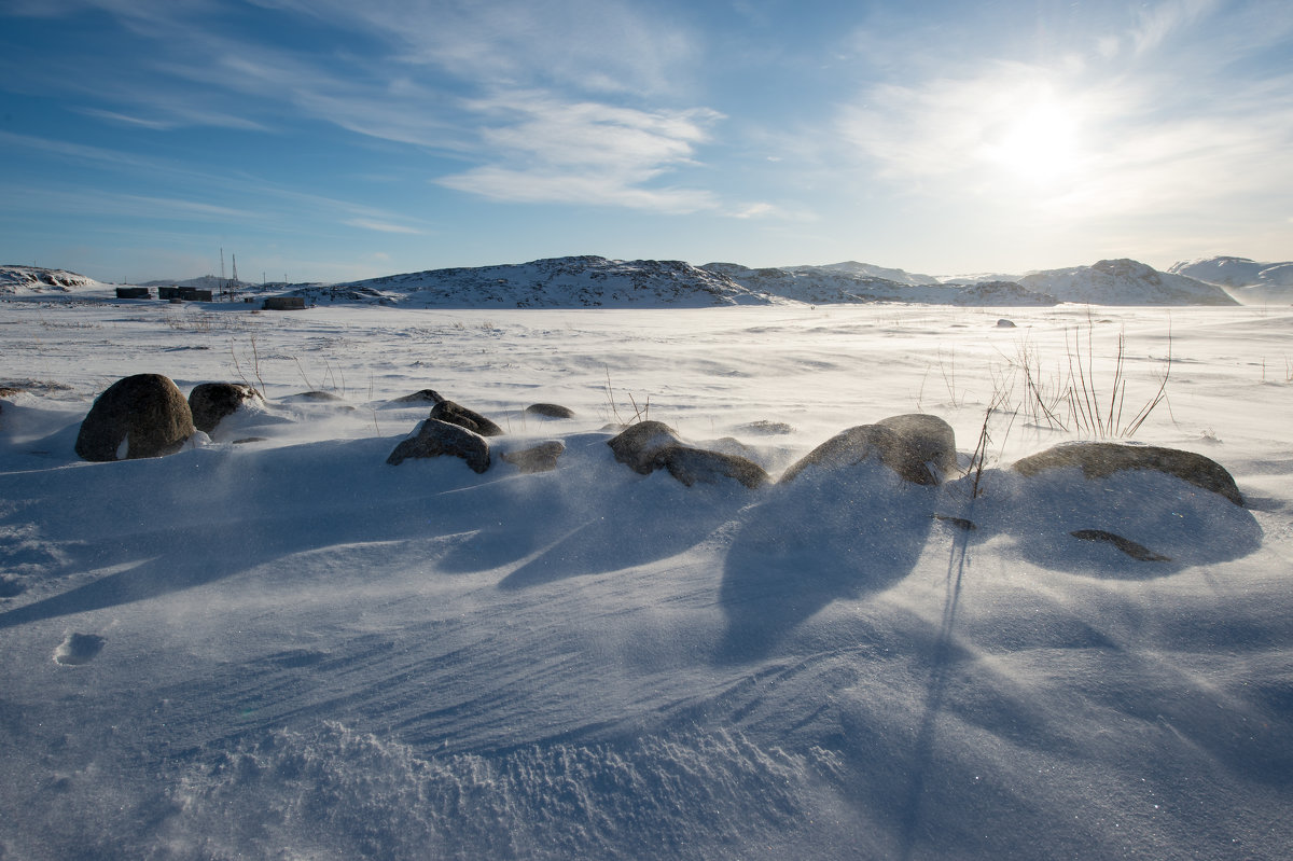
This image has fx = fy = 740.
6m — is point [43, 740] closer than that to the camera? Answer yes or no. yes
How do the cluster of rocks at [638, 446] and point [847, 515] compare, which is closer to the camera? point [847, 515]
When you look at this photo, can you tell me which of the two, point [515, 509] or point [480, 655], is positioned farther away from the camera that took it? point [515, 509]
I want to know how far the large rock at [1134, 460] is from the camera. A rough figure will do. 4.1m
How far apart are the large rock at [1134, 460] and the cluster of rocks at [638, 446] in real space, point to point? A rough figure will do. 2.8m
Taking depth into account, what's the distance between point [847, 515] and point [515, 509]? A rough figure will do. 1.9m
